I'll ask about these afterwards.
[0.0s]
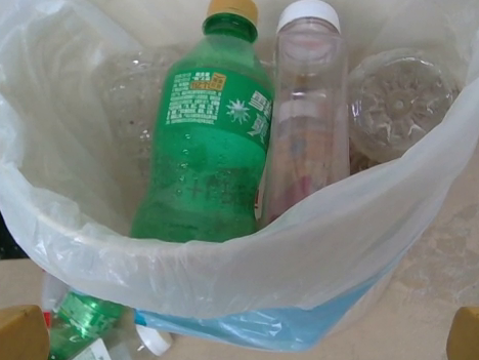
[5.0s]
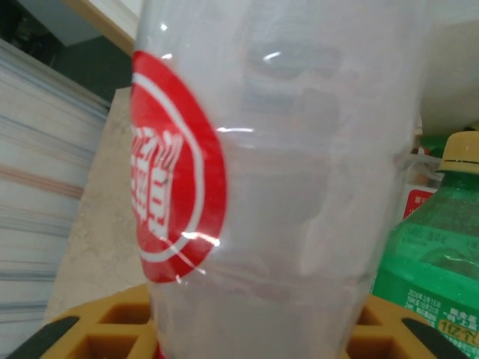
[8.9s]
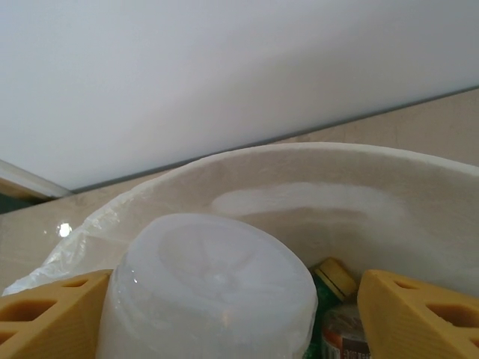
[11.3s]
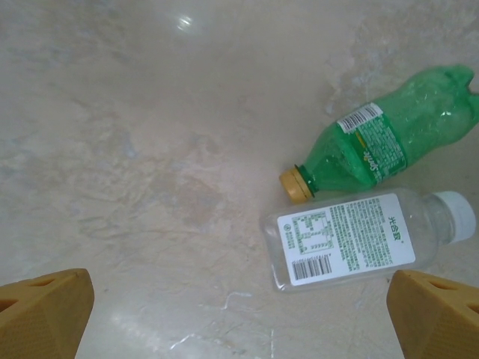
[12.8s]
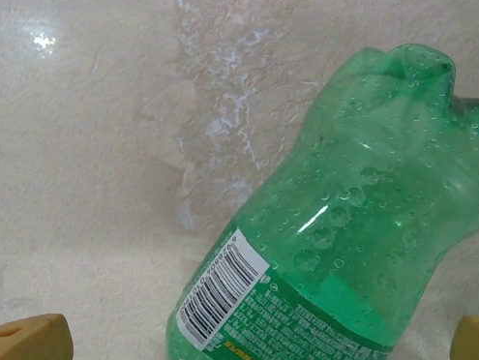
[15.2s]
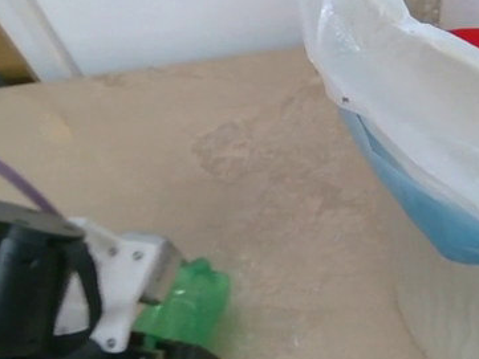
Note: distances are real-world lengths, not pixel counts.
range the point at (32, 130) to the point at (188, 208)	259 millimeters.
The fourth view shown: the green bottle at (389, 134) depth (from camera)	214 millimeters.
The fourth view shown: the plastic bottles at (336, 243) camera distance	221 millimeters.
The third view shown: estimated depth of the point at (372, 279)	85 millimeters.
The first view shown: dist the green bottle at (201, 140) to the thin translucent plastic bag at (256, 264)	71 millimeters.
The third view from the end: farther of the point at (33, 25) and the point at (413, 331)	The point at (33, 25).
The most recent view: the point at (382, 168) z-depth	179 millimeters.
